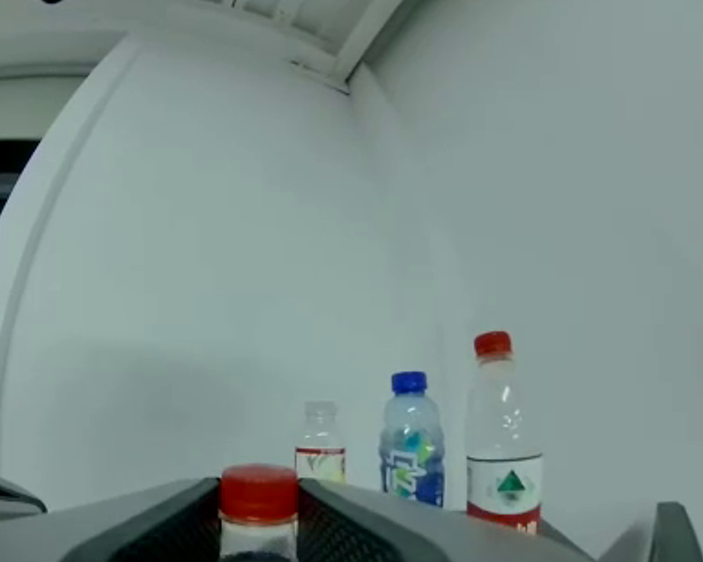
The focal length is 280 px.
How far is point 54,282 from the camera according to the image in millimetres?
328

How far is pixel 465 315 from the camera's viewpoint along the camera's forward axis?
703 millimetres

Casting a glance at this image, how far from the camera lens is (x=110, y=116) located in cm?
56.1

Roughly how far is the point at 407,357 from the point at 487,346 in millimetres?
518

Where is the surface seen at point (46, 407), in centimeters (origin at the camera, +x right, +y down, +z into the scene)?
(-48.5, 18.4, 23.6)

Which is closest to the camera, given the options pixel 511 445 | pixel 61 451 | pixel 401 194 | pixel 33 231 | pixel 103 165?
pixel 511 445

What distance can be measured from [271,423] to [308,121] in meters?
1.032

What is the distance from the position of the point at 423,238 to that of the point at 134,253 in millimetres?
731

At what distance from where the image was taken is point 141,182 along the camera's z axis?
0.529 m

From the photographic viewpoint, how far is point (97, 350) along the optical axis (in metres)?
0.333

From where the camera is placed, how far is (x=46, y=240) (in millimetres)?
346

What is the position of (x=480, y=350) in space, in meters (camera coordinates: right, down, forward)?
(0.116, 0.056, 0.244)

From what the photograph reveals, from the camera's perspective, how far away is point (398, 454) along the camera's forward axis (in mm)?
249

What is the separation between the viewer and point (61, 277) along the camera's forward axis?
340 millimetres

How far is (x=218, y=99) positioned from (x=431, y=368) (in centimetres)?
104.1

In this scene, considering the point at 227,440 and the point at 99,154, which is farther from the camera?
the point at 99,154

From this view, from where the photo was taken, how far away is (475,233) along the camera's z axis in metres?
0.750

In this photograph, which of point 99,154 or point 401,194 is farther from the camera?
point 401,194

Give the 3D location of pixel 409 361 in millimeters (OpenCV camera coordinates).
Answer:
(157, 204, 726)

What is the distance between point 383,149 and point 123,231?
0.916 meters

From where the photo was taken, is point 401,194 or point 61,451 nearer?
point 61,451

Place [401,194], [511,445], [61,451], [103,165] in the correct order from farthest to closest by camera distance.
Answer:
[401,194] → [103,165] → [61,451] → [511,445]

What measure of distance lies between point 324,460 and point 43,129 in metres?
1.349
